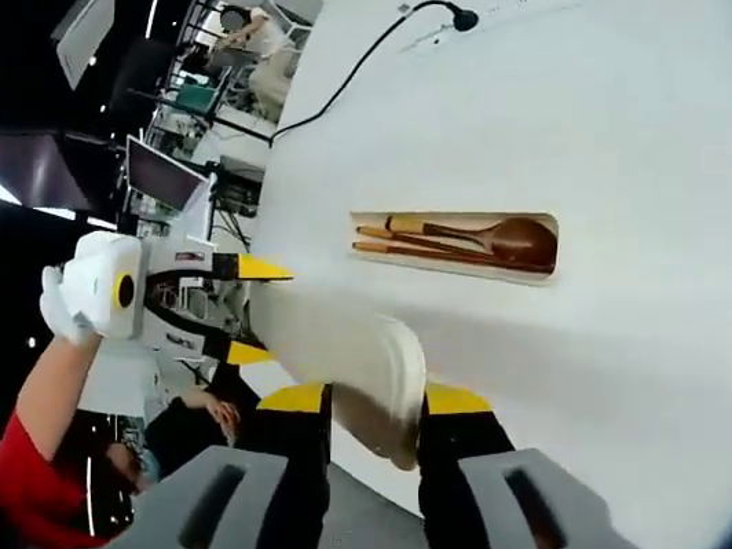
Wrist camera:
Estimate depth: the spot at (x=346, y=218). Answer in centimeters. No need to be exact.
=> 38
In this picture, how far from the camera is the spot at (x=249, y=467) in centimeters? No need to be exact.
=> 6
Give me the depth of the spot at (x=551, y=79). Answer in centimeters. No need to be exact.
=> 18
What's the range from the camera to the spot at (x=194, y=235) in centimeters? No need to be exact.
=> 65
